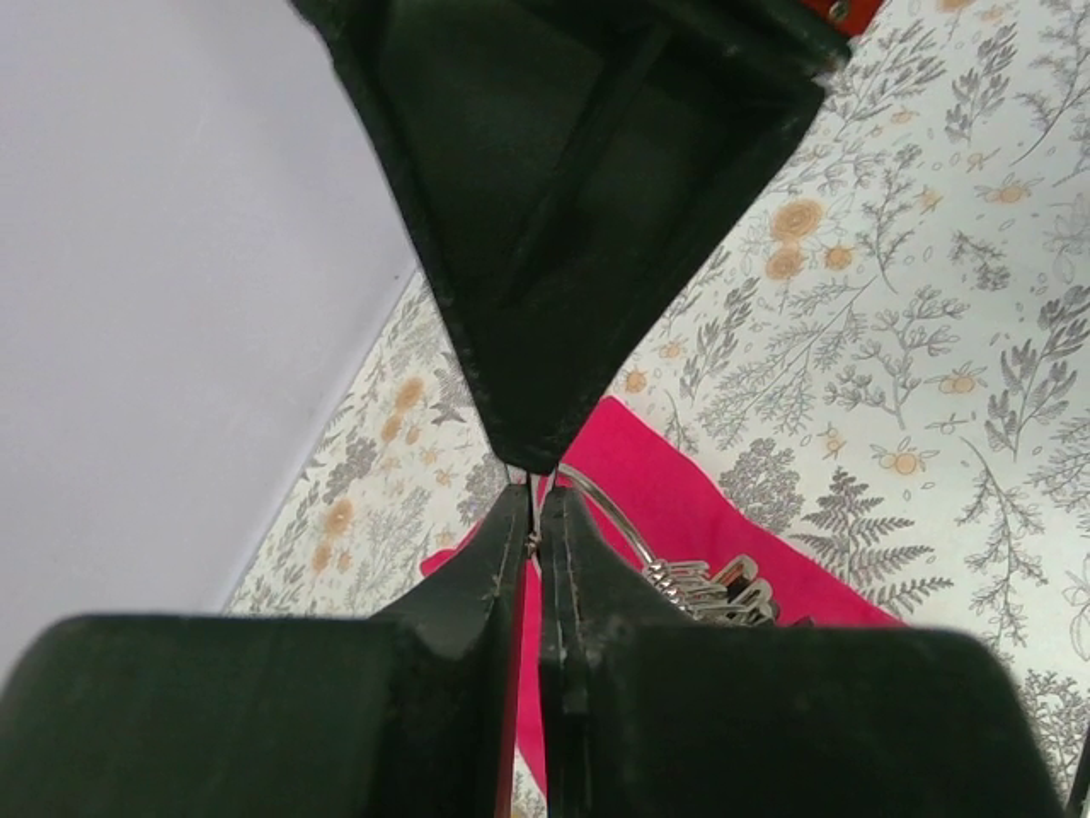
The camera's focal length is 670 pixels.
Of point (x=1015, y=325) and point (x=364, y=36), point (x=364, y=36) is higher.
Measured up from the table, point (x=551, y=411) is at 12 inches.
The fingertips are 11 inches off the table.
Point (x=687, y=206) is 13 inches above the table.
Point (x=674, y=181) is 13 inches above the table.
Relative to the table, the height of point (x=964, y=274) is 0 inches.
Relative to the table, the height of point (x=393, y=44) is 15 inches.
